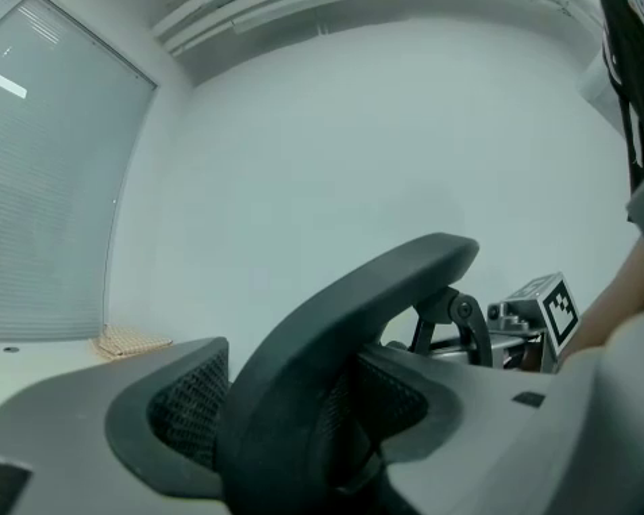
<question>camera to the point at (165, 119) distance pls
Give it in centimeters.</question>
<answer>95.2 cm</answer>
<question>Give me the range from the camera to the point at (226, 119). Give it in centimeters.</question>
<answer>97.3 cm</answer>
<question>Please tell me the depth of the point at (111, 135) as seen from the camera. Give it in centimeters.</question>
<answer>63.3 cm</answer>
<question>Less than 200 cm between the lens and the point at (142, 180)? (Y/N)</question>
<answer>Y</answer>
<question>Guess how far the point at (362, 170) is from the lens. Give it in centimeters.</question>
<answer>75.7 cm</answer>
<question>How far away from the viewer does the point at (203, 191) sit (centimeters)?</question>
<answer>93.6 cm</answer>
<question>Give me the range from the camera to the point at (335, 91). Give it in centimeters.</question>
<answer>82.8 cm</answer>
